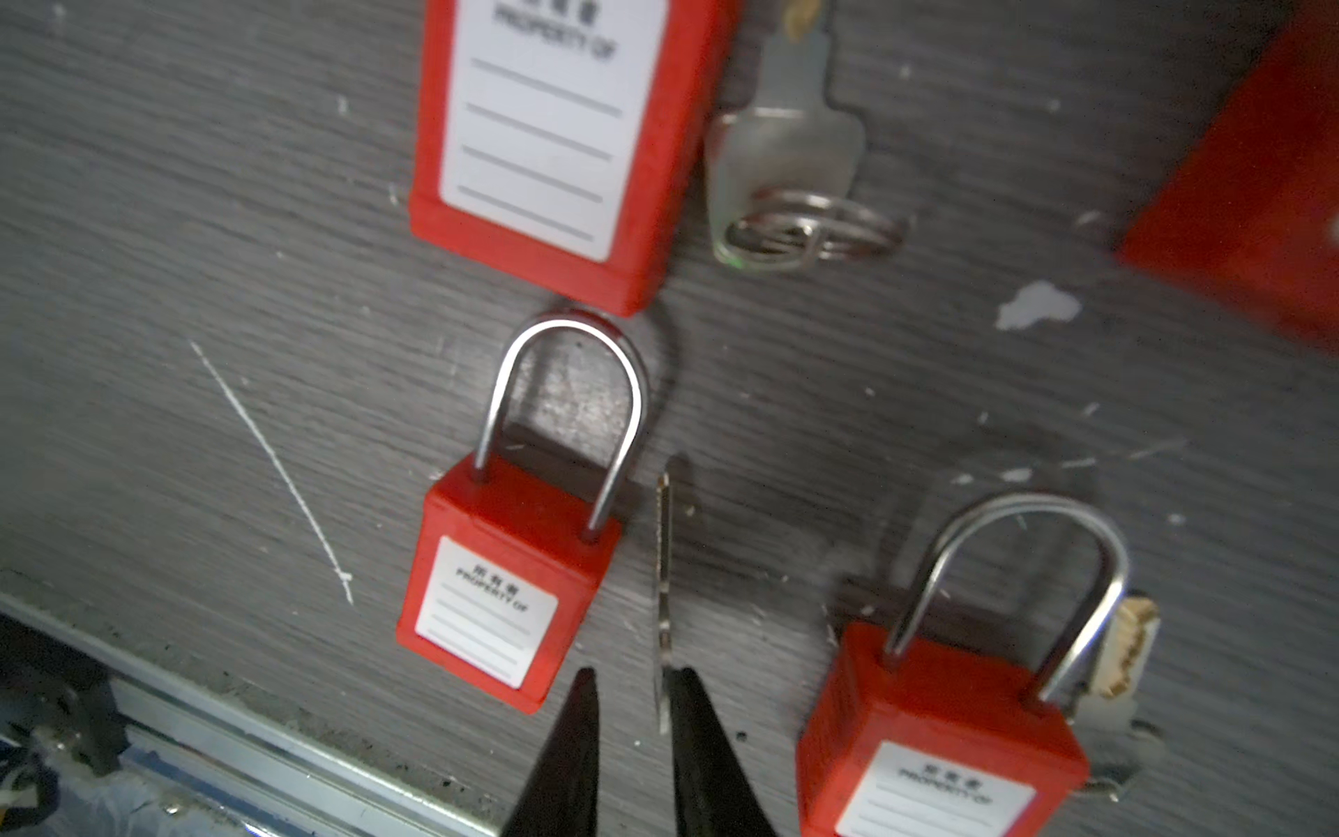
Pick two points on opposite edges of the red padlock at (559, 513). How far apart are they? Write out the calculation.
Actual size ≈ 3.8 cm
Edges: (458, 464), (617, 541)
Apparent size = √((617 - 458)² + (541 - 464)²) = 177 px
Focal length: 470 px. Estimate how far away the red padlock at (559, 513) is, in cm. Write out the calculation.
Distance = focal length × actual size / apparent size = 470 × 3.8 / 177 = 10.1 cm
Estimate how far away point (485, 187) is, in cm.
6.8
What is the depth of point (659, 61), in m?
0.058
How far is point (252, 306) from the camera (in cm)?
11.1
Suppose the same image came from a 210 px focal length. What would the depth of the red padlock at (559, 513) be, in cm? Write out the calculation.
Distance = focal length × actual size / apparent size = 210 × 3.8 / 177 = 4.5 cm
